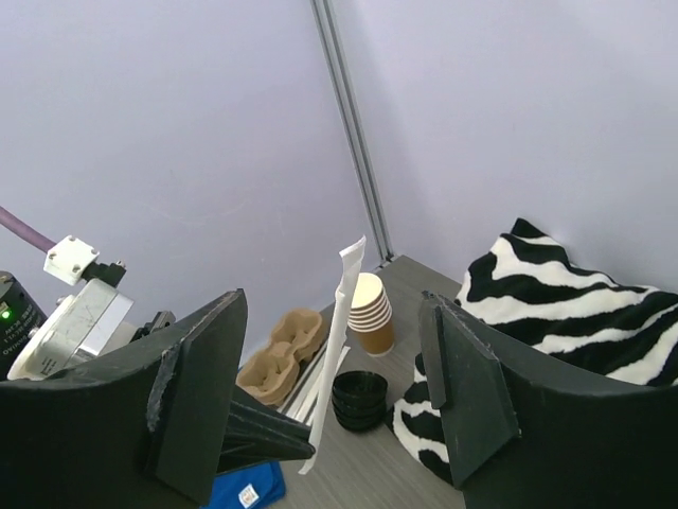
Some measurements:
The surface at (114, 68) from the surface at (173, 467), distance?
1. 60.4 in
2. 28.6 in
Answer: 2
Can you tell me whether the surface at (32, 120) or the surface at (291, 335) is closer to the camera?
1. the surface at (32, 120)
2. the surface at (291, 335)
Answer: 1
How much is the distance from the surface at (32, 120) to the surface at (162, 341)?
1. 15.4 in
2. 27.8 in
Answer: 2
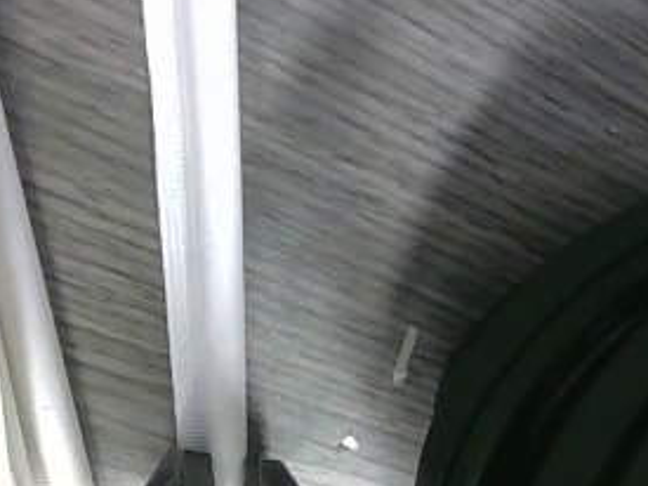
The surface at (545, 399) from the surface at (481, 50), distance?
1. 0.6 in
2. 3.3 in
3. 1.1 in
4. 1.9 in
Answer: 4
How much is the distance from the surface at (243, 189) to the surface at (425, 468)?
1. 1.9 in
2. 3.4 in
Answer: 1
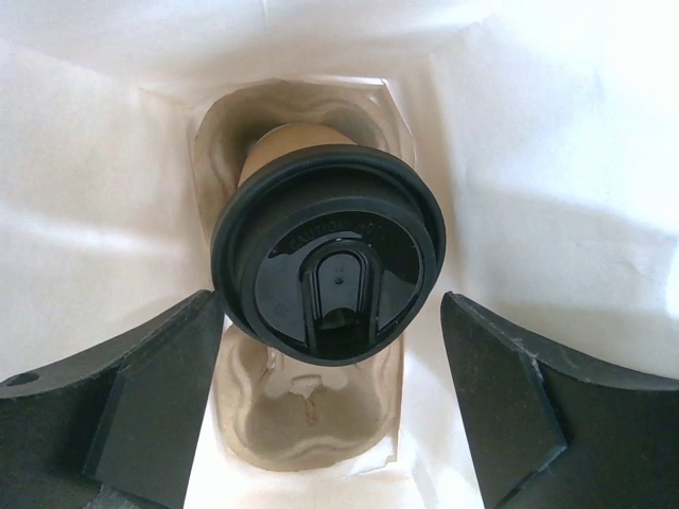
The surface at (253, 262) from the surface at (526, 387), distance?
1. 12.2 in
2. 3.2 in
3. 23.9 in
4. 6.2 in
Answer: 2
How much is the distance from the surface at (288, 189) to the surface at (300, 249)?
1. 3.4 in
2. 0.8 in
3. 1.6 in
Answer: 2
